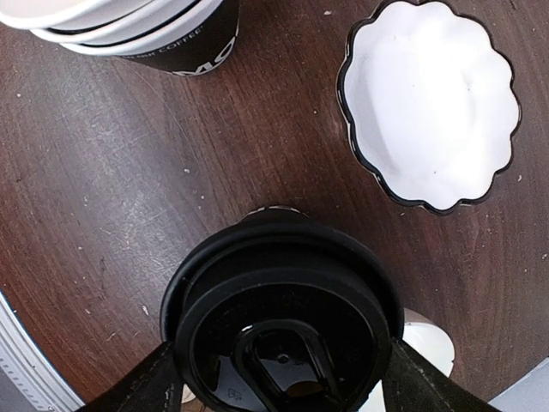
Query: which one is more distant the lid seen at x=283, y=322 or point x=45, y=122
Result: point x=45, y=122
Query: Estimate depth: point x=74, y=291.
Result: 21 cm
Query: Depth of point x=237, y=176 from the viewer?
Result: 20 cm
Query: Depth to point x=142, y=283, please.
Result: 21 cm
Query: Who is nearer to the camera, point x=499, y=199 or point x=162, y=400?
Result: point x=162, y=400
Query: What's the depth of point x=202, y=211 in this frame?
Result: 20 cm
